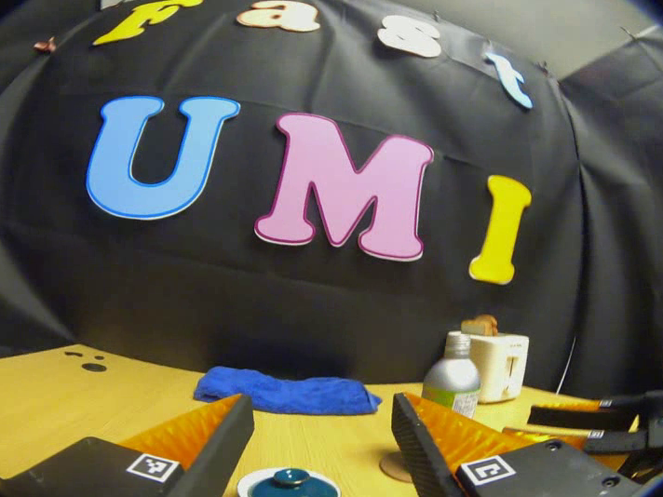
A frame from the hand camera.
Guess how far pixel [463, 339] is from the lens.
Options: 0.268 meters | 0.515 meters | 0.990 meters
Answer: 0.268 meters
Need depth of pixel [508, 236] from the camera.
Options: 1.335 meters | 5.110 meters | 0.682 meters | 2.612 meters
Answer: 0.682 meters
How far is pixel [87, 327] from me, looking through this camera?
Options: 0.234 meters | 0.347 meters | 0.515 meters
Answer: 0.515 meters
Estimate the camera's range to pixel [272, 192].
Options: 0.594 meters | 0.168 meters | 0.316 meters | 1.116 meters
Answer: 0.594 meters
